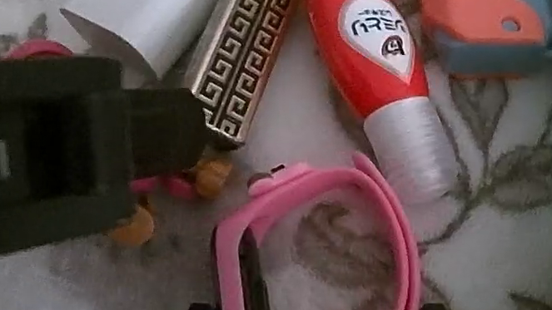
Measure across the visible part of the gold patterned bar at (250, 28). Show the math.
Physical span ≈ 2.2 cm
Opposite edges: (212, 14), (281, 40)
Span in pixels = √((281 − 212)² + (40 − 14)²) = 74 px
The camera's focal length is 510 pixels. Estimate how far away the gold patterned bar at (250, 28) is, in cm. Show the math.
Depth = focal length × physical span / span in pixels = 510 × 2.2 / 74 = 15.2 cm
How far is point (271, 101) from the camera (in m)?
0.15
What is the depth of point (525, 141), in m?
0.14
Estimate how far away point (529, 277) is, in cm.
12.5
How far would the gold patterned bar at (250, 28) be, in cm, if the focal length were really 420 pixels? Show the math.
Depth = focal length × physical span / span in pixels = 420 × 2.2 / 74 = 12.5 cm
